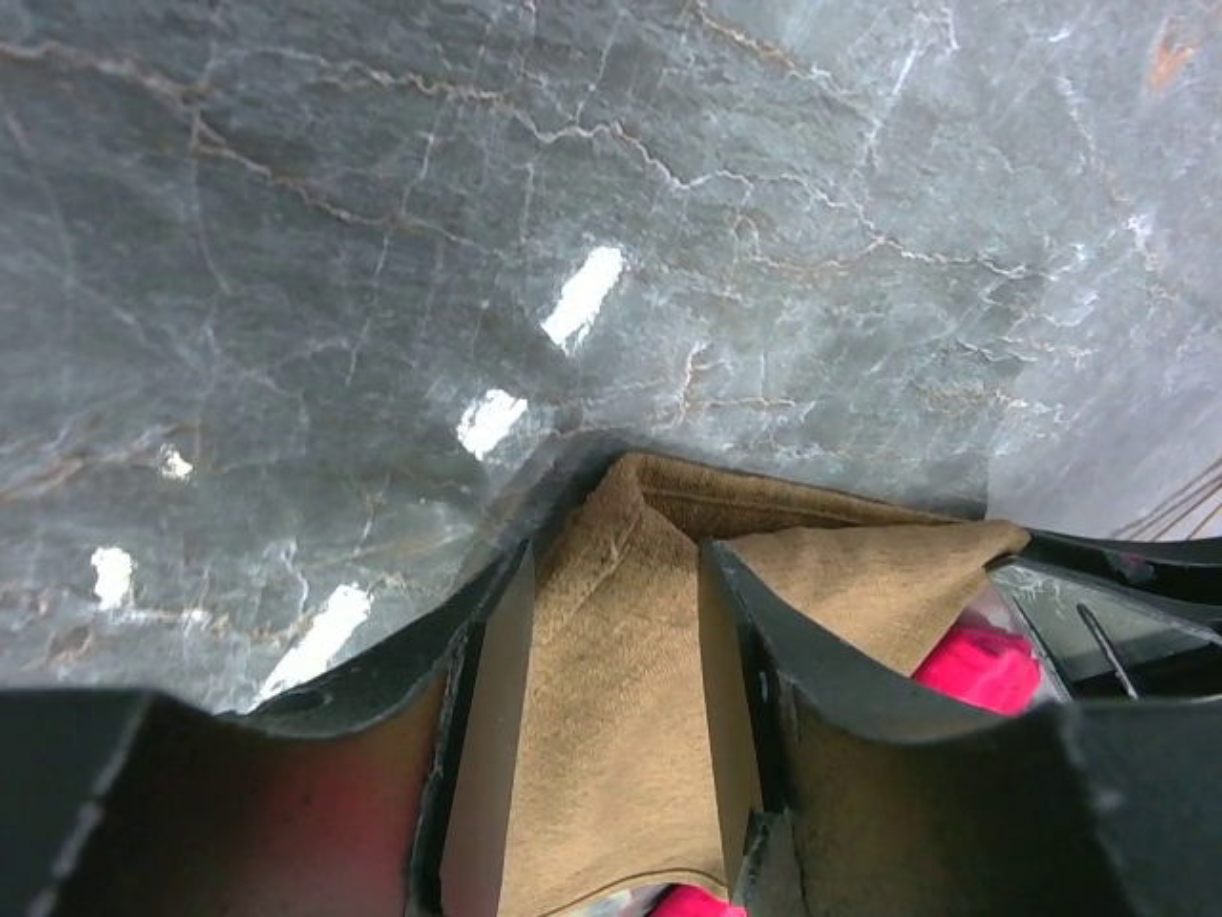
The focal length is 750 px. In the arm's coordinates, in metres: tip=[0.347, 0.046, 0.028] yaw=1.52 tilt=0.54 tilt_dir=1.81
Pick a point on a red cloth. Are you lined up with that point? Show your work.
Red cloth: pixel (986, 667)
Where the gripper would land: (601, 539)
Gap right in the picture ≈ 0.216 m
Gap up in the picture ≈ -0.215 m
Picture right, in the arm's axes = (cos(yaw), sin(yaw)) = (cos(1.52), sin(1.52)) = (0.051, 0.999)
Picture up, in the arm's axes = (-sin(yaw), cos(yaw)) = (-0.999, 0.051)
Move = gap right × picture right + gap up × picture up = 0.216 × (0.051, 0.999) + (-0.215) × (-0.999, 0.051) = (0.226, 0.205) m
Goal = tip + move = (0.347, 0.046) + (0.226, 0.205) = (0.573, 0.251) m
Distance to move = √(0.226² + 0.205²) = 0.305 m
Lined up (within 0.02 m)? 0.305 ≥ 0.02, so no
